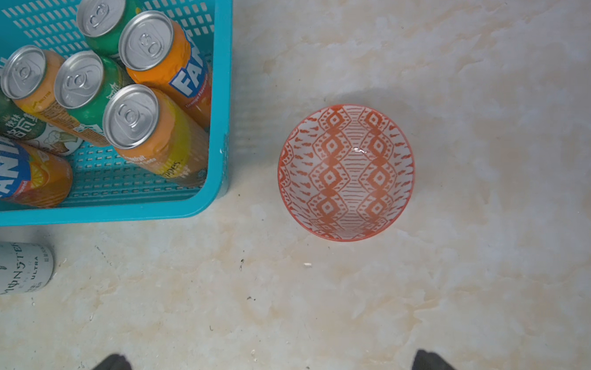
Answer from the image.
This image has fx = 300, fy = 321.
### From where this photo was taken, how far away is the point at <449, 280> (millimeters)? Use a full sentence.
Relative to the camera, the point at <449, 280> sits at a depth of 279mm.

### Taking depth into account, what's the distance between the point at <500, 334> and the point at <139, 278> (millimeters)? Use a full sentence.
Between the point at <500, 334> and the point at <139, 278>, the distance is 364mm.

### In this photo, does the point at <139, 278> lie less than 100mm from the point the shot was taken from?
Nope.

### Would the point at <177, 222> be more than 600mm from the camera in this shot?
Nope.

